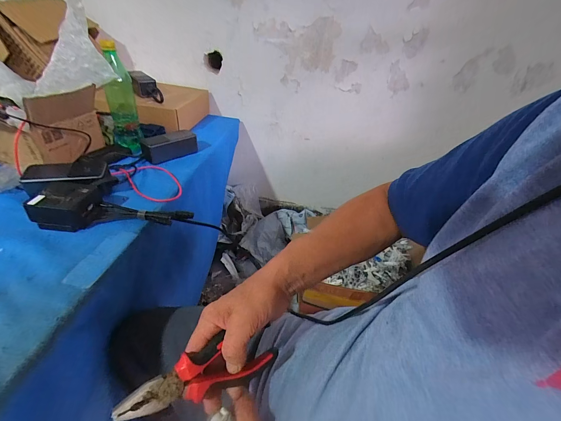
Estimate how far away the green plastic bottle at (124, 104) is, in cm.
64.1
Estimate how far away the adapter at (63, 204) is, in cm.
45.0
